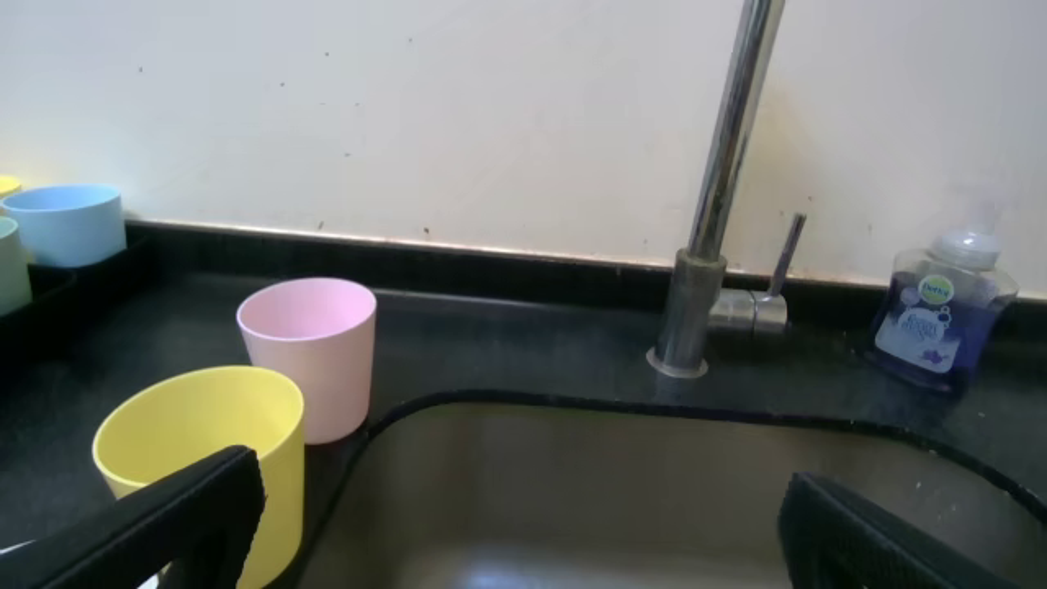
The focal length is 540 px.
- Along its longest axis, how long is the blue soap bottle at x=933, y=319?
- around 116 millimeters
